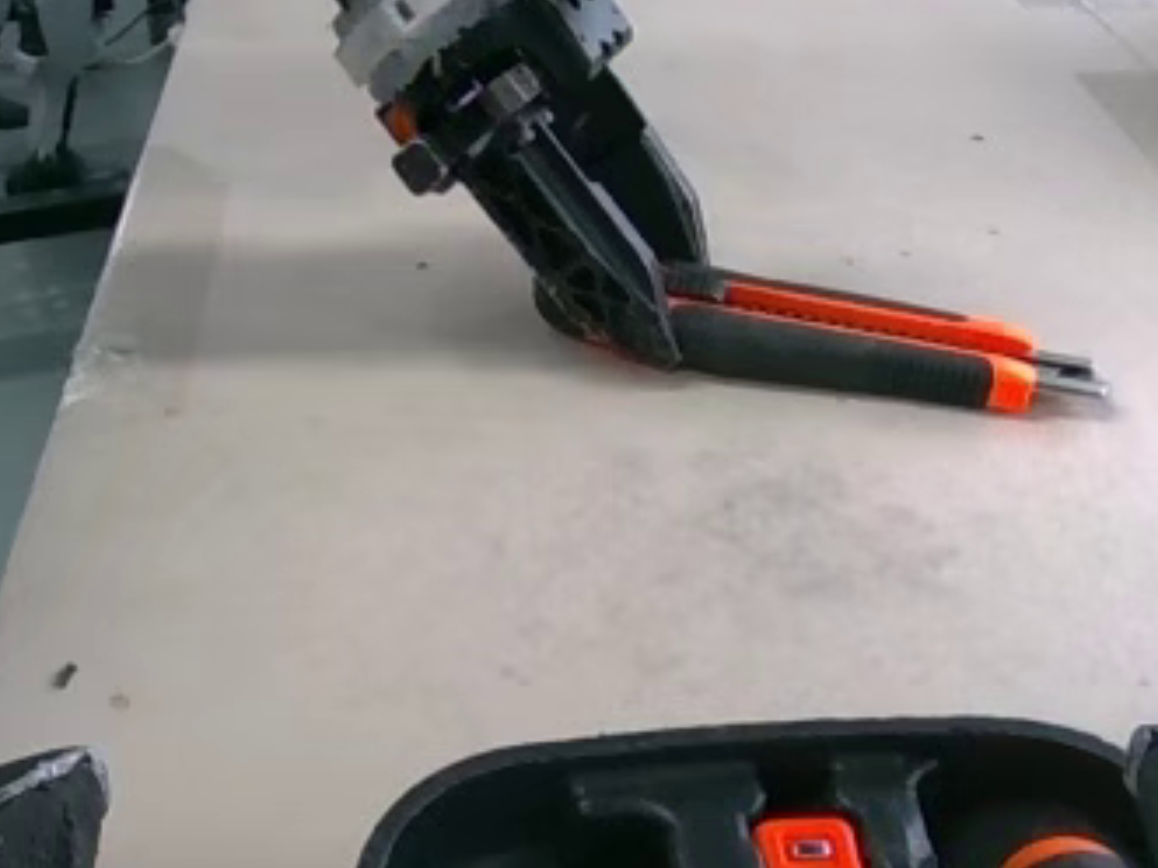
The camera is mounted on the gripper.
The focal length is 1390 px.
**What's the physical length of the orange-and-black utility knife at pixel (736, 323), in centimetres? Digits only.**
10.9

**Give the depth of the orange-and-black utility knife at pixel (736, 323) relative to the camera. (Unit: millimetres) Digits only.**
347

